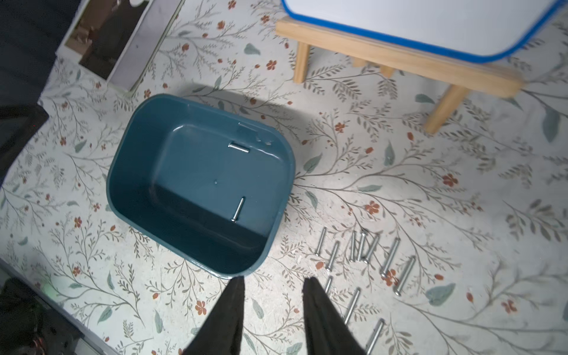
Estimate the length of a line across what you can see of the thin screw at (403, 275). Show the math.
Physical size ≈ 4.6 cm
Edges: (396, 294), (413, 255)
Size in the image = sqrt((413 - 396)^2 + (294 - 255)^2) = 43 px
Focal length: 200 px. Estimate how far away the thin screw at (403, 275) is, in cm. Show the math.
Distance = focal length * physical size / size in the image = 200 * 4.6 / 43 = 21.4 cm
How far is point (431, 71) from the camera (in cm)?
17.7
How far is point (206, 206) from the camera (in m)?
0.300
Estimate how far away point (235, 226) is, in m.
0.285
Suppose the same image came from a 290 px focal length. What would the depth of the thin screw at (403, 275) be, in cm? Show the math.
Distance = focal length * physical size / size in the image = 290 * 4.6 / 43 = 31.0 cm
